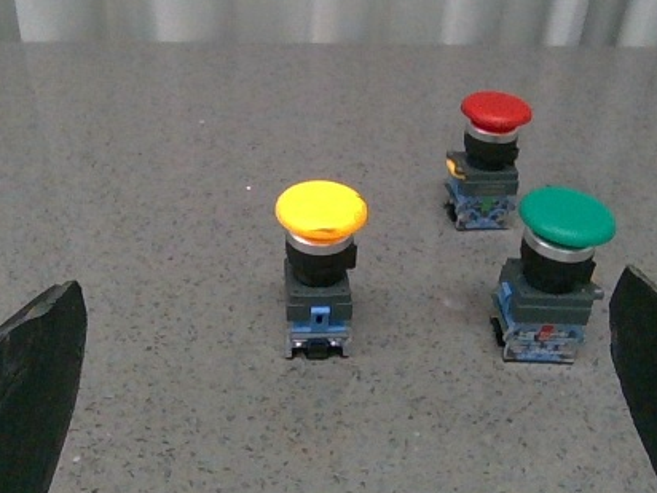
Which horizontal direction must the green button at pixel (568,217) itself travel to be centred in the picture?
Left
To bring the yellow button at pixel (319,209) to the green button at pixel (568,217), is the motion to the right or to the left in the image?
Right
The yellow button at pixel (319,209) narrower than 70 millimetres?
Yes
